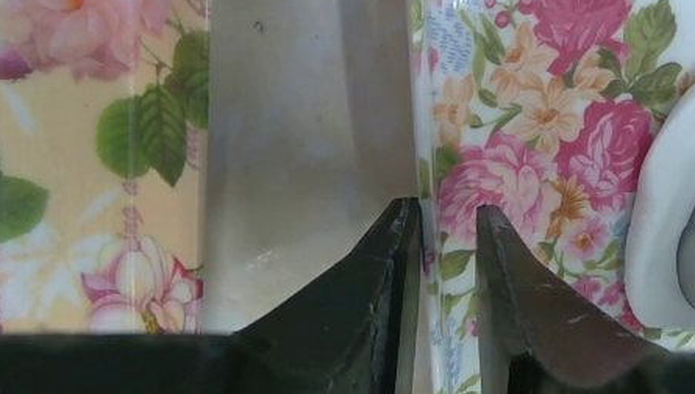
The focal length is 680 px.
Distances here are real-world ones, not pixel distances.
The Euclidean distance from the spot at x=550, y=333 to the spot at x=483, y=180 measures 0.084 m.
Looking through the camera, the spot at x=478, y=235 is about 0.123 m away.
Along the camera's viewing axis, the spot at x=483, y=180 is 0.159 m out.
In this image, the depth of the spot at x=122, y=161 is roughly 0.132 m.
The spot at x=573, y=282 has a depth from the camera of 0.181 m.
From the lens, the spot at x=33, y=385 is about 0.036 m away.
The z-distance from the camera to the spot at x=550, y=333 is 0.078 m.
The spot at x=673, y=5 appears at a camera distance of 0.153 m.
